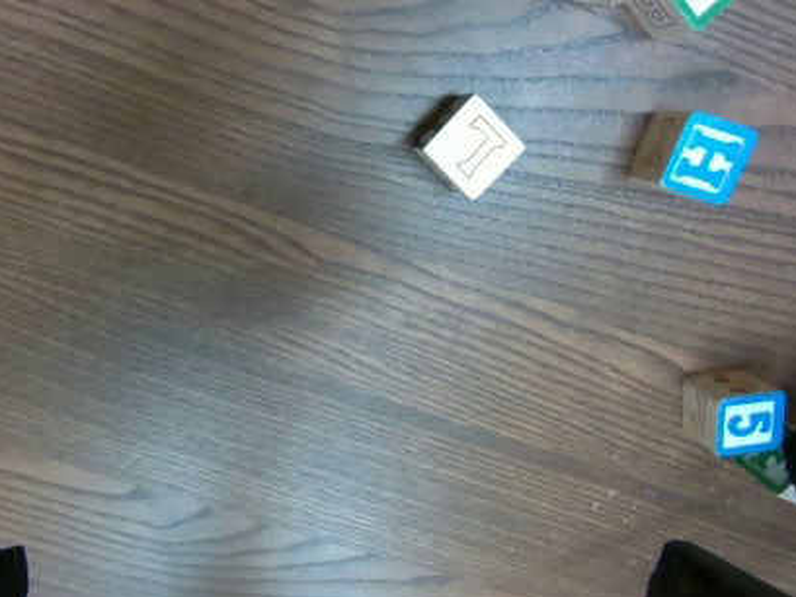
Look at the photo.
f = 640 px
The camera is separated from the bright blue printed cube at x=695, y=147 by 25.2 centimetres.
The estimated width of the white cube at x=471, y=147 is 3.1 centimetres.
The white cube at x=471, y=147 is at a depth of 25.3 centimetres.
